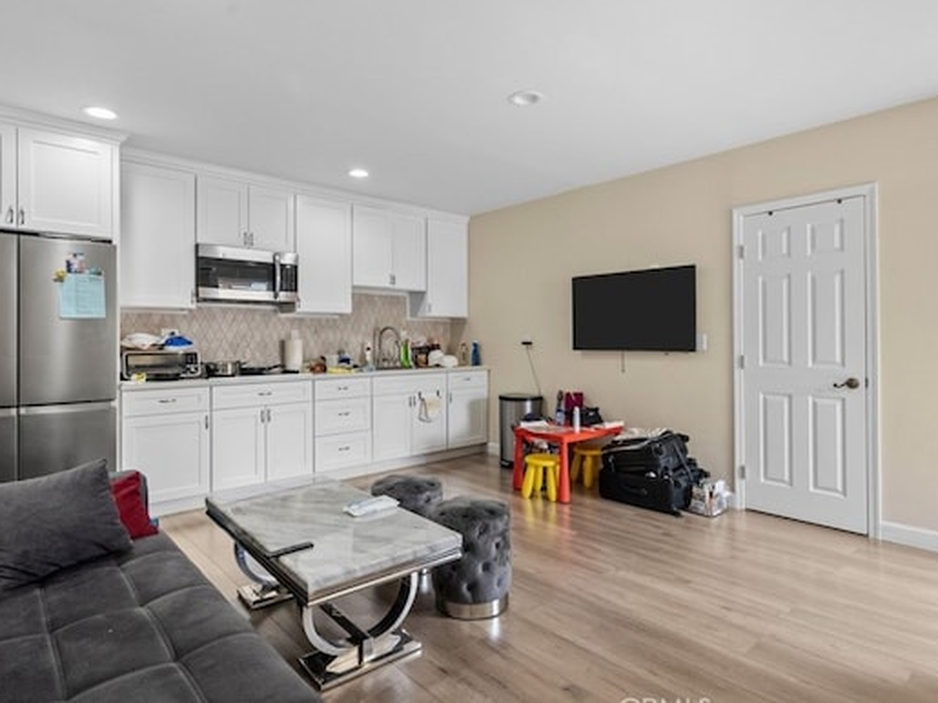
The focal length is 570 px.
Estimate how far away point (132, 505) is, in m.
2.332
